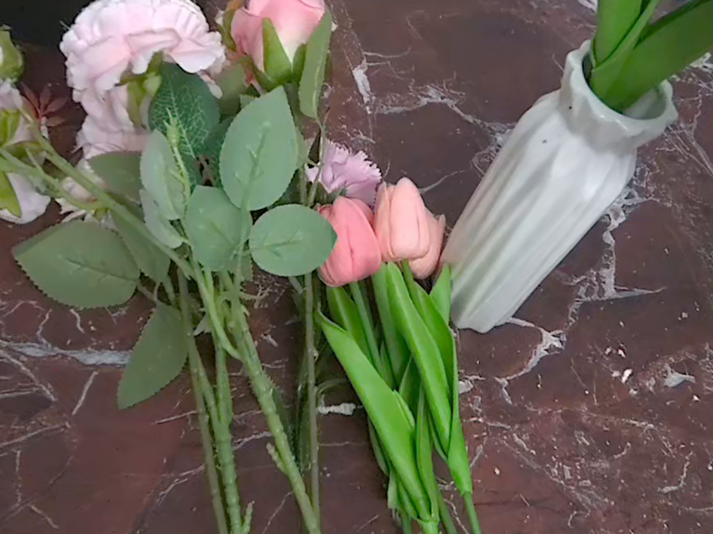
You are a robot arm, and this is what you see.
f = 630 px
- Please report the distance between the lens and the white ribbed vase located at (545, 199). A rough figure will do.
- 298 millimeters
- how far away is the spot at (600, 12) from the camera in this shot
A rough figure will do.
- 237 millimeters
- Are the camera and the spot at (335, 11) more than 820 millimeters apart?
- no
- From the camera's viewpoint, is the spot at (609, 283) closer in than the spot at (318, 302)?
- no
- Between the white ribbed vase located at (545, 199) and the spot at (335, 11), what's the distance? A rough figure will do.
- 301 millimeters
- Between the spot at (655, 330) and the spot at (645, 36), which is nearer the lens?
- the spot at (645, 36)
